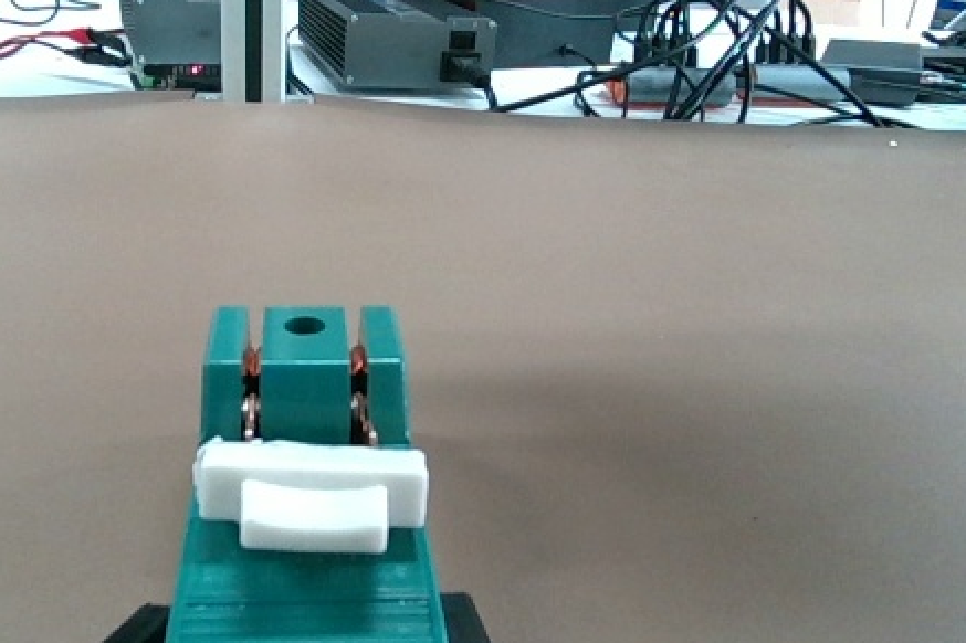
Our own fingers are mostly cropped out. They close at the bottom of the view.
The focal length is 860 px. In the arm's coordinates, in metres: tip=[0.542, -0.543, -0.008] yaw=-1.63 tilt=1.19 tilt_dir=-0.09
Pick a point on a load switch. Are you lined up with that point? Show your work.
Load switch: pixel (299, 626)
Where the gripper would land if lowered straight down: (304, 638)
Offset right in the image: about -0.001 m
Offset up in the image: about -0.024 m
Image right, in the arm's axes = (cos(yaw), sin(yaw)) = (cos(-1.63), sin(-1.63)) = (-0.059, -0.998)
Image up, in the arm's axes = (-sin(yaw), cos(yaw)) = (0.998, -0.059)
Move = offset right * image right + offset up * image up = -0.001 * (-0.059, -0.998) + (-0.024) * (0.998, -0.059) = (-0.024, 0.002) m
New position = tip + move = (0.542, -0.543) + (-0.024, 0.002) = (0.518, -0.541) m
Distance to move = sqrt((-0.024)^2 + 0.002^2) = 0.024 m
Lined up (within 0.02 m)? 0.024 >= 0.02, so no
